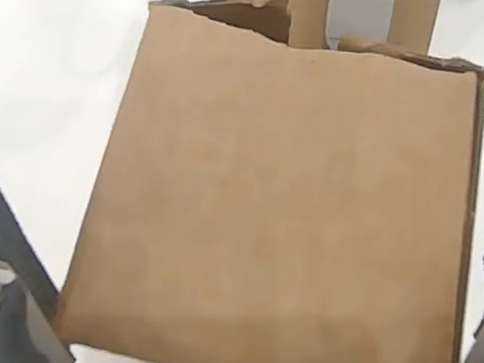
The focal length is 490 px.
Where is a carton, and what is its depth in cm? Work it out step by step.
Location: (278, 214)
Opposite edges: (125, 90), (477, 176)
Size in the image = sqrt((477 - 125)^2 + (176 - 90)^2) = 362 px
True size: about 8.3 cm
Distance from the camera = focal length * true size / size in the image = 490 * 8.3 / 362 = 11.2 cm
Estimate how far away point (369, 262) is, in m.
0.101
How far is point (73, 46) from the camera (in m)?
0.239
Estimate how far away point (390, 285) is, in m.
0.099
